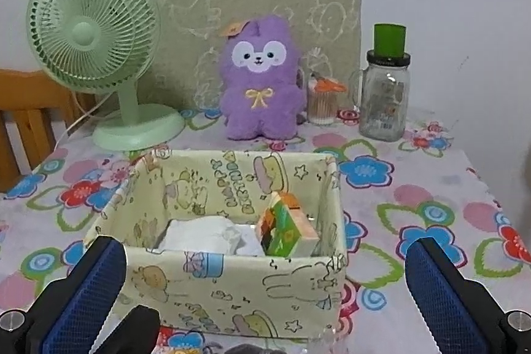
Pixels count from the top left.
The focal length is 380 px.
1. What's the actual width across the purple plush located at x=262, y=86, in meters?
Roughly 0.13m.
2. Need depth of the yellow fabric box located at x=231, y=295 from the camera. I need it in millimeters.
Roughly 257mm.
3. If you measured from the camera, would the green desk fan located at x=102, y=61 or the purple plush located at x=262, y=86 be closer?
The green desk fan.
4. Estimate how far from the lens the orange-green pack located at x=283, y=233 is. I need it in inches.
Roughly 13in.
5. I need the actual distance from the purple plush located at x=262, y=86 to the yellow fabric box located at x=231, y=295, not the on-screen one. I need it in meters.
Roughly 0.40m.
